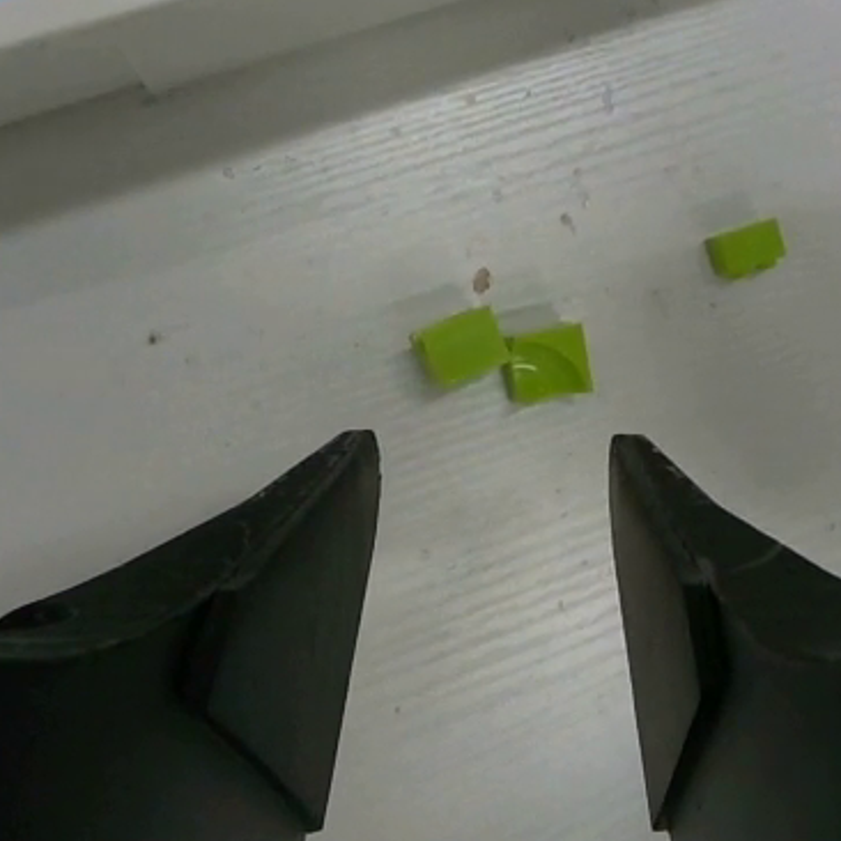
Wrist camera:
Is the closest approach of the TCP's axis to the bright green brick at <752, 249> within 0.033 m?
No.
Estimate the camera's range to the bright green brick at <752, 249>.
0.215 m.
